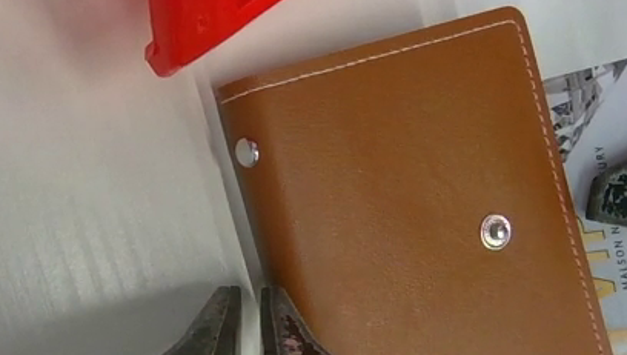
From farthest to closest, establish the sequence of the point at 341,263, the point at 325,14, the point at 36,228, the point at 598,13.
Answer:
1. the point at 598,13
2. the point at 325,14
3. the point at 341,263
4. the point at 36,228

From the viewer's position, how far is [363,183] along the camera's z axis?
15.5 cm

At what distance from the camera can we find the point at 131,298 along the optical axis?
13.8 centimetres

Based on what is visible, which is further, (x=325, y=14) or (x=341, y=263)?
(x=325, y=14)

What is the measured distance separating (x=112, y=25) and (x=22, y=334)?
0.222ft

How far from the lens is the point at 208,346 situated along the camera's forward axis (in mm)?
102

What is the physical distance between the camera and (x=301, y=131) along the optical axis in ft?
0.495

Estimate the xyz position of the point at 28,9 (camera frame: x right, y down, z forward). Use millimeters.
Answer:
(-58, -34, 133)

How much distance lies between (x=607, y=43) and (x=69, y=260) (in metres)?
0.197

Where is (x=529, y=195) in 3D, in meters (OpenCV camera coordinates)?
(0.052, 0.005, 0.167)

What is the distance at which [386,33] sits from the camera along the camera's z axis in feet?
0.609

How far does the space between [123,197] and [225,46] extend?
0.144ft

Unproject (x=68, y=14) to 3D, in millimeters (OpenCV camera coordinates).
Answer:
(-52, -34, 137)

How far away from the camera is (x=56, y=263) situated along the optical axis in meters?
0.130

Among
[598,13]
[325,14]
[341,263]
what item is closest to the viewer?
[341,263]

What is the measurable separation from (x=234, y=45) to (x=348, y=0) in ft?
0.124

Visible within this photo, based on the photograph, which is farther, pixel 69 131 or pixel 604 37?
pixel 604 37

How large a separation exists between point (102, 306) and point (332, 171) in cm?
5.9

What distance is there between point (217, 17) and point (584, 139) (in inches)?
4.09

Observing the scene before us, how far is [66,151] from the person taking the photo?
0.134m

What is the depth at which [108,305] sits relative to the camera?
0.135 metres

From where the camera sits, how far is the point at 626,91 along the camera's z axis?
0.554 feet

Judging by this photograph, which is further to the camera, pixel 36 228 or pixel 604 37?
pixel 604 37
